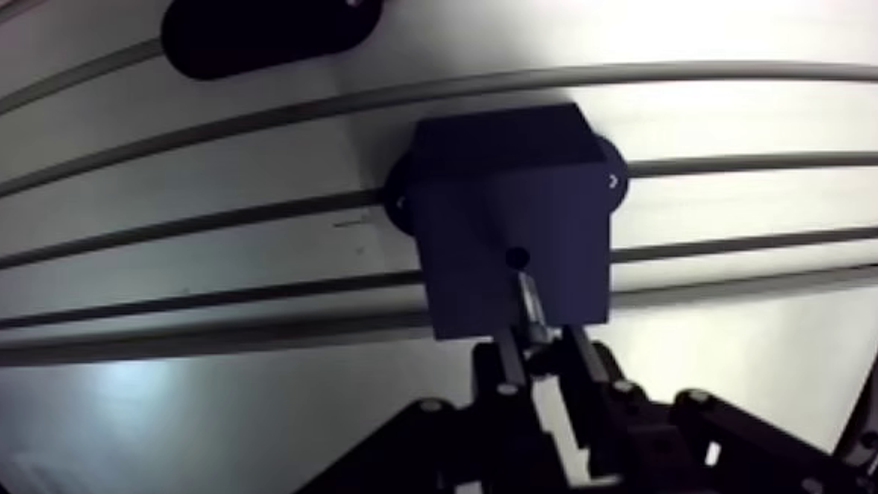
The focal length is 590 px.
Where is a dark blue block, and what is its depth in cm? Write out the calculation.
Position in the image: (471, 198)
Endpoints: (407, 234), (614, 210)
Size in pixels = sqrt((614 - 407)^2 + (234 - 210)^2) = 208 px
Physical size: about 7.8 cm
Distance from the camera = focal length * physical size / size in pixels = 590 * 7.8 / 208 = 22.1 cm
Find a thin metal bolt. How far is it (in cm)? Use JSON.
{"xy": [527, 300], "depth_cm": 19.6}
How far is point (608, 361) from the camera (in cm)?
15.8
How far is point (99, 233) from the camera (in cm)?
30.4
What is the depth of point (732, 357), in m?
0.330
